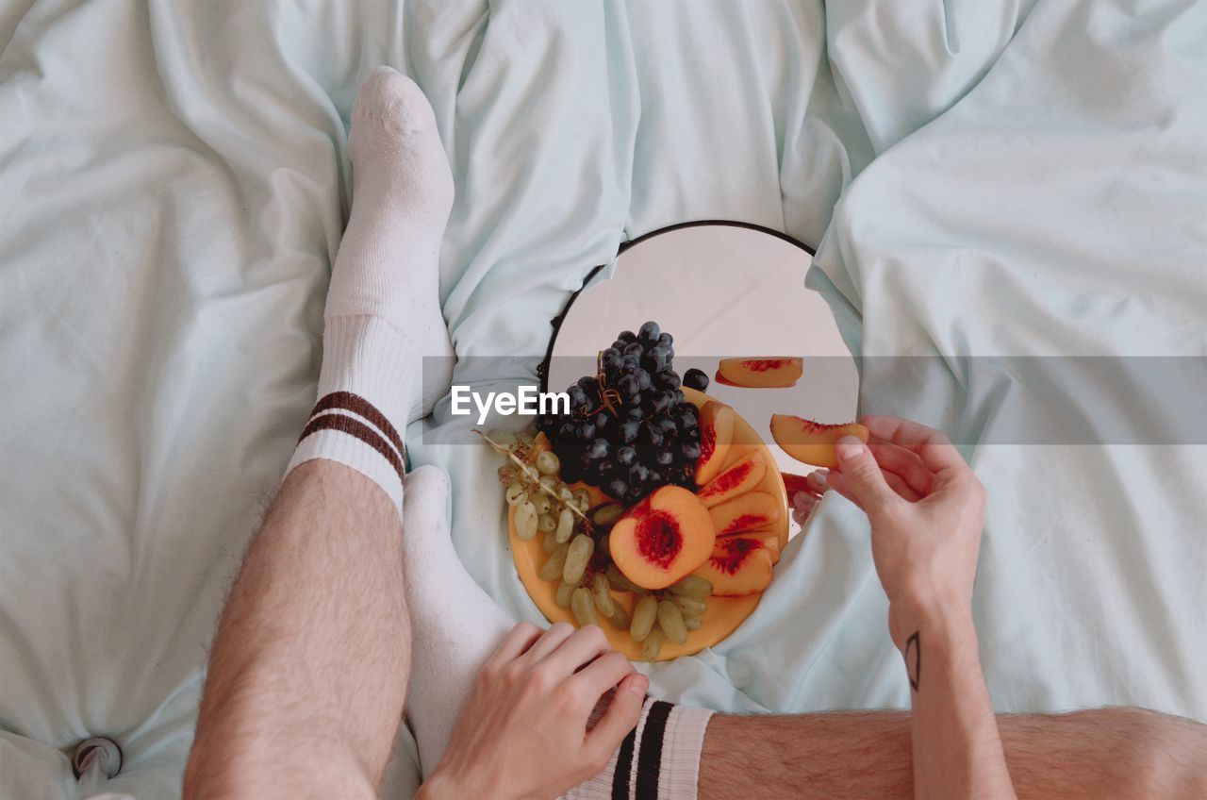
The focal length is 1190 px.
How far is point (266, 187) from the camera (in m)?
0.953
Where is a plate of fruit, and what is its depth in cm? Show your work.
Location: (643, 506)
Edge pixels: (598, 356), (694, 653)
Span in pixels = √((694 − 598)² + (653 − 356)²) = 312 px
True span ≈ 24.4 cm
Distance = focal length × true span ÷ span in pixels = 1190 × 24.4 ÷ 312 = 93.1 cm
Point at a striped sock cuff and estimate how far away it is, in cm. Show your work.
Location: (354, 441)
Edge pixels: (310, 413), (405, 473)
Span in pixels = √((405 − 310)² + (473 − 413)²) = 112 px
True span ≈ 8.2 cm
Distance = focal length × true span ÷ span in pixels = 1190 × 8.2 ÷ 112 = 87.1 cm
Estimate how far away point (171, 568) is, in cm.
90.8
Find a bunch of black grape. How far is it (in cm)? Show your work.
Location: (628, 421)
Edge pixels: (608, 493), (654, 324)
Span in pixels = √((654 − 608)² + (493 − 324)²) = 175 px
True span ≈ 13.5 cm
Distance = focal length × true span ÷ span in pixels = 1190 × 13.5 ÷ 175 = 91.8 cm
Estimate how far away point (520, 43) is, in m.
0.955
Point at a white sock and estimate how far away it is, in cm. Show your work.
Location: (385, 288)
Edge pixels: (367, 476), (407, 77)
Span in pixels = √((407 − 367)² + (476 − 77)²) = 401 px
True span ≈ 31.8 cm
Distance = focal length × true span ÷ span in pixels = 1190 × 31.8 ÷ 401 = 94.4 cm
